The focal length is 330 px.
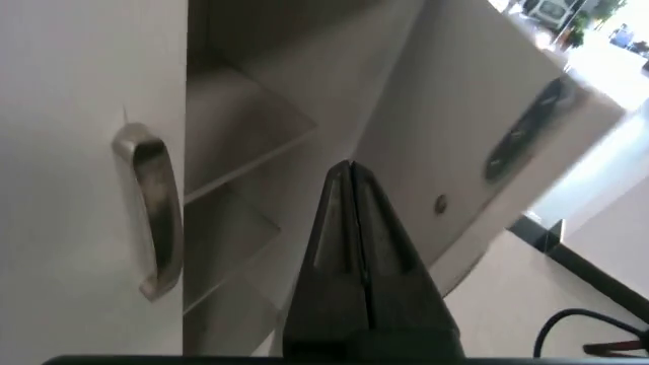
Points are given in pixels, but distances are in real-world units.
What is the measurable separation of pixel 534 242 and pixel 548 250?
0.189 feet

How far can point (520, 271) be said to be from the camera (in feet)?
4.027

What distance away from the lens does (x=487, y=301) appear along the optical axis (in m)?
1.093

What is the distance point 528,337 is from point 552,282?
30.2 cm

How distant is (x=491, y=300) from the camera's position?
1100 mm

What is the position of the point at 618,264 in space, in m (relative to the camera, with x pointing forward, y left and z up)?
(1.155, -1.028, -0.267)

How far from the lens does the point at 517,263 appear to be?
1.255 m

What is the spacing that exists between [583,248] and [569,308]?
0.753ft

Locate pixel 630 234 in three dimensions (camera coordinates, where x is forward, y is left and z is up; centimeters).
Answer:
(112.4, -104.2, -16.0)

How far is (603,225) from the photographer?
3.778 ft

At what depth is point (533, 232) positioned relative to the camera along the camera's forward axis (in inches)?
54.63

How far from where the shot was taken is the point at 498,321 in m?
1.046

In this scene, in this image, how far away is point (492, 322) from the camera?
40.96 inches

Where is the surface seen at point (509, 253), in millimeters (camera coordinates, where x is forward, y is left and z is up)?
(1283, -719, -257)

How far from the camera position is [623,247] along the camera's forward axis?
44.52 inches
